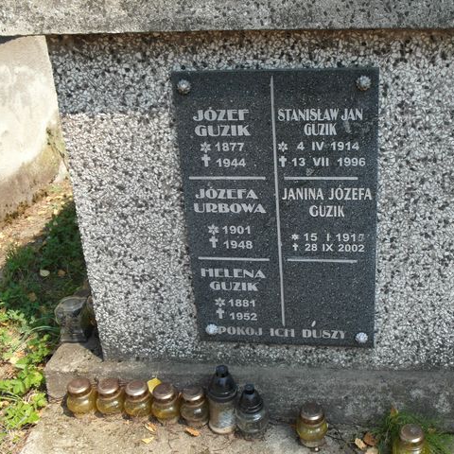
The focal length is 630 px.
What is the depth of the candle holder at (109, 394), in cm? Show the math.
Endpoints: (109, 377), (109, 415)
Physical size ≈ 9.3 cm
Size in the image = 415 - 377 = 38 px
Distance = focal length · physical size / size in the image = 630 · 9.3 / 38 = 154.2 cm
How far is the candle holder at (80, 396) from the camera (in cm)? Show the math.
Endpoints: (80, 376), (80, 415)
Physical size ≈ 9.4 cm
Size in the image = 415 - 376 = 39 px
Distance = focal length · physical size / size in the image = 630 · 9.4 / 39 = 151.8 cm
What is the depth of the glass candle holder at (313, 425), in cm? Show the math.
Endpoints: (311, 402), (311, 448)
Physical size ≈ 10.6 cm
Size in the image = 448 - 402 = 46 px
Distance = focal length · physical size / size in the image = 630 · 10.6 / 46 = 145.2 cm
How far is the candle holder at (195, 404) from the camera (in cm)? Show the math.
Endpoints: (194, 385), (194, 427)
Physical size ≈ 10.1 cm
Size in the image = 427 - 385 = 42 px
Distance = focal length · physical size / size in the image = 630 · 10.1 / 42 = 151.5 cm
